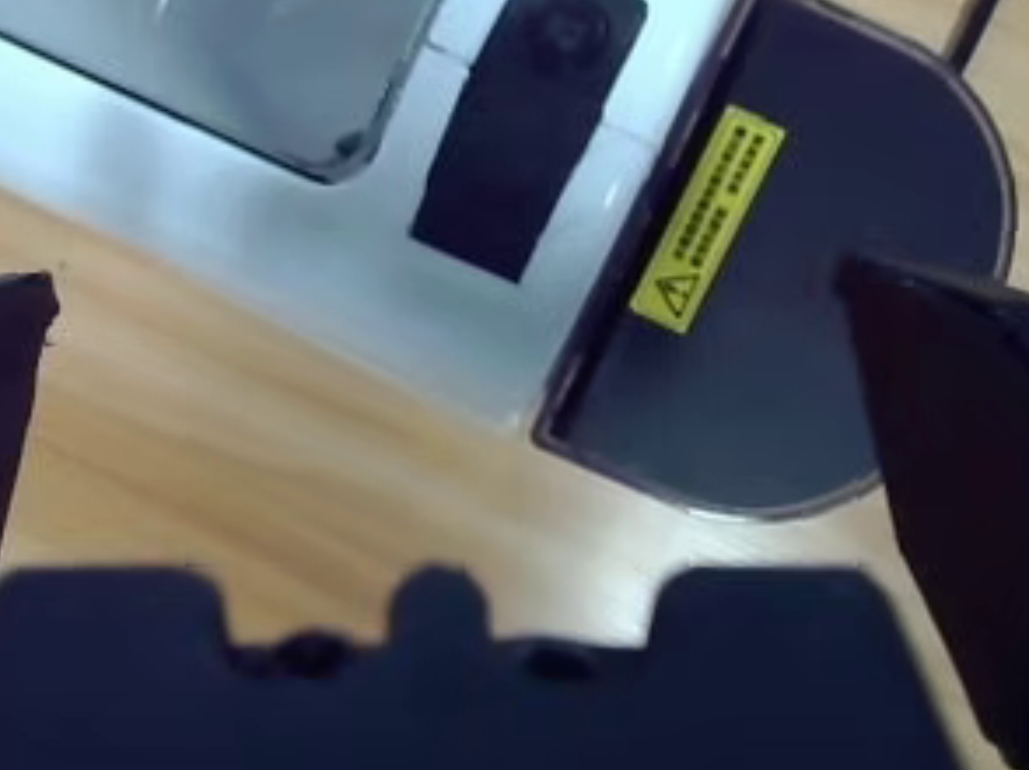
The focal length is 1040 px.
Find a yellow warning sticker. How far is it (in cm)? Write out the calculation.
Pixel: (740, 155)
Opposite edges: (657, 320), (759, 117)
Apparent size = √((759 − 657)² + (320 − 117)²) = 227 px
Real size ≈ 4.5 cm
Distance = focal length × real size ÷ apparent size = 1040 × 4.5 ÷ 227 = 20.6 cm
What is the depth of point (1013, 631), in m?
0.085
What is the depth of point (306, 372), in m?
0.385
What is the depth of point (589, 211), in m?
0.159
